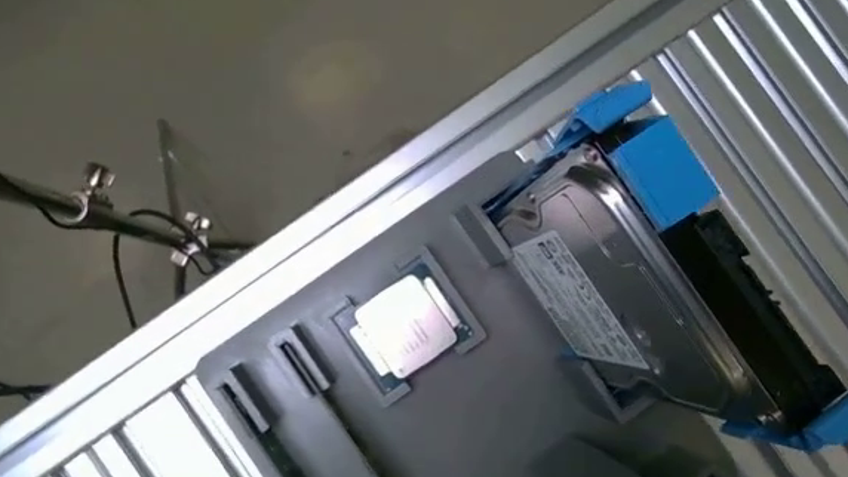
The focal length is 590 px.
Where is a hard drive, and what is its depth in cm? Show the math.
Pixel: (590, 257)
Edge pixels: (536, 179), (695, 408)
Span in pixels = √((695 - 536)² + (408 - 179)²) = 279 px
True span ≈ 9.4 cm
Depth = focal length · true span / span in pixels = 590 · 9.4 / 279 = 19.9 cm
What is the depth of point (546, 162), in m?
0.201
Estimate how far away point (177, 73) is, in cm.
122.2
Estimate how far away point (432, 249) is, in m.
0.307
